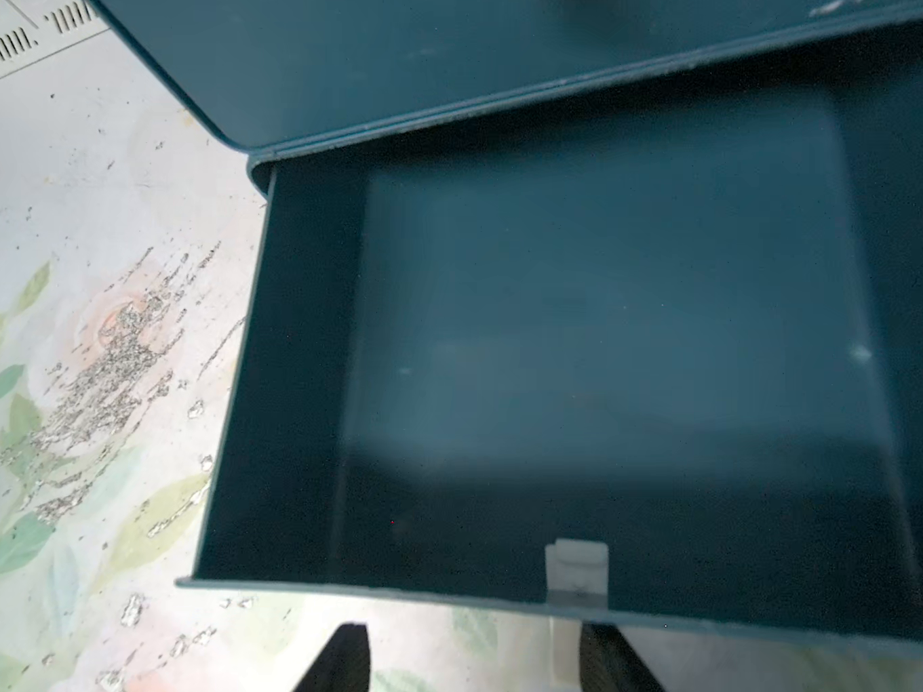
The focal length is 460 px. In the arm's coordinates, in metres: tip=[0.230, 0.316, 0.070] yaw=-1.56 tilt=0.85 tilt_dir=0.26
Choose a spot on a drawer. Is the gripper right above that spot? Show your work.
Drawer: at (696, 319)
Where the gripper would land: (512, 611)
Error right in the image ≈ 0.064 m
Error up in the image ≈ 0.082 m
Image right, in the arm's axes = (cos(yaw), sin(yaw)) = (cos(-1.56), sin(-1.56)) = (0.011, -1.000)
Image up, in the arm's axes = (-sin(yaw), cos(yaw)) = (1.000, 0.011)
Move = error right × image right + error up × image up = 0.064 × (0.011, -1.000) + 0.082 × (1.000, 0.011) = (0.083, -0.063) m
Target = tip + move = (0.230, 0.316) + (0.083, -0.063) = (0.313, 0.253) m
Length of the move = √(0.083² + (-0.063)²) = 0.104 m
Lined up (within 0.02 m)? 0.104 ≥ 0.02, so no
